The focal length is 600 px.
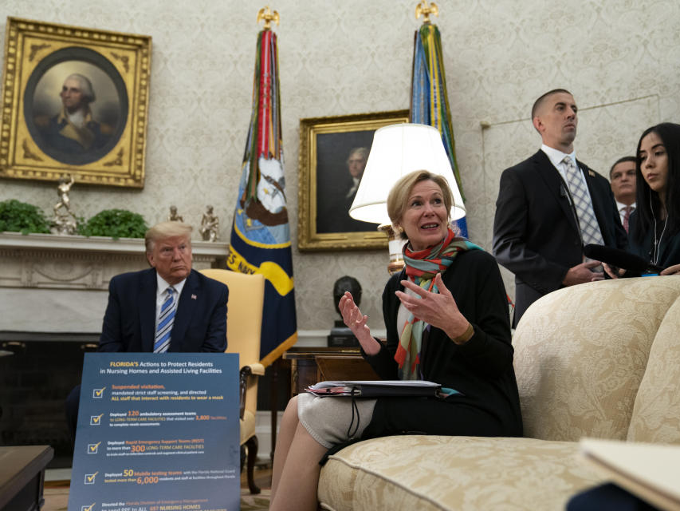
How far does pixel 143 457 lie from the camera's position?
7.46 feet

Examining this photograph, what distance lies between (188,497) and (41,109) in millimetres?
3813

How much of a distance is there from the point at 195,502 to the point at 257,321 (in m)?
1.56

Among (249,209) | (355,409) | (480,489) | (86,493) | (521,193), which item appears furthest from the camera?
(249,209)

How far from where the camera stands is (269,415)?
4.62 m

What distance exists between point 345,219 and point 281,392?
148cm

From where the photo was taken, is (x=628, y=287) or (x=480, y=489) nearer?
(x=480, y=489)

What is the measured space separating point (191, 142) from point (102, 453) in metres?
3.33

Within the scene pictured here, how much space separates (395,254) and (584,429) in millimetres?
1558

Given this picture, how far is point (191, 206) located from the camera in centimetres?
500

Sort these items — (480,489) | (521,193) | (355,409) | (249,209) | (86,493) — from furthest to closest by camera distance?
(249,209)
(521,193)
(86,493)
(355,409)
(480,489)

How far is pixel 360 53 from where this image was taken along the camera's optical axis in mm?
5086

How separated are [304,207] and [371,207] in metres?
2.12

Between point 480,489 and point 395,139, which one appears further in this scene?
point 395,139

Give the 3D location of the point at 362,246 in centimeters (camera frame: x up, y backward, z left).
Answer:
(7, -477, -18)

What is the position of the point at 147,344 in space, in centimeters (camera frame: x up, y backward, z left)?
(-47, -312, 101)

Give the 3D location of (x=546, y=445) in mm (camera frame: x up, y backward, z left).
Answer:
(-436, -1375, -476)

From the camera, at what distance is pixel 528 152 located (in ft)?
15.0

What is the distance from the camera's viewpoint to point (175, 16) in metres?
5.17

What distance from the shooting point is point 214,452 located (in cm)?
234

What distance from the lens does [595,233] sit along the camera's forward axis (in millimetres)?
2574

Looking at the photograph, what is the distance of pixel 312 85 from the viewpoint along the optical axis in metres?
5.12

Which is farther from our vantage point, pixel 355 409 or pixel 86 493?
pixel 86 493
